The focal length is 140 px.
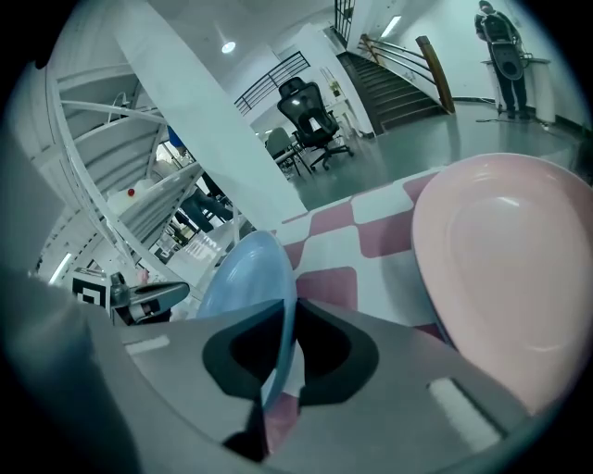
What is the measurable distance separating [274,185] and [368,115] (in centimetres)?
199.0

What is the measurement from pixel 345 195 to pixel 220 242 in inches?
37.14

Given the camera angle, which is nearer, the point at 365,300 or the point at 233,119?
the point at 365,300

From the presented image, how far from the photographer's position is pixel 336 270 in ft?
0.536

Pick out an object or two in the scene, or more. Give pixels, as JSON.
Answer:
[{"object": "blue plate", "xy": [245, 278]}]

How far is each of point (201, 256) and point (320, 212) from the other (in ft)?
2.507

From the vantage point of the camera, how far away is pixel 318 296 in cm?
15.2

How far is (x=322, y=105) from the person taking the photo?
127.0 centimetres

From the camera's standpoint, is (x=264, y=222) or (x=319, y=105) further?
(x=319, y=105)

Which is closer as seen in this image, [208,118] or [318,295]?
[318,295]

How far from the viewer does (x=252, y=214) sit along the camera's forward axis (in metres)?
0.695

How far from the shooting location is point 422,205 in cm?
11.0

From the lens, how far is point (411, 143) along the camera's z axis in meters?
1.020

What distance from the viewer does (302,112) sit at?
1.316 meters

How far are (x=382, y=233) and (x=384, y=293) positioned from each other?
0.257 feet

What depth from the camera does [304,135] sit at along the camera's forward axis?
1487 millimetres

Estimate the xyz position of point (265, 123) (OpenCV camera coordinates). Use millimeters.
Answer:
(-1309, -4467, 4916)

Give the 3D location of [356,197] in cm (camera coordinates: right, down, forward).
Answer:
(11.0, -6.1, 24.4)
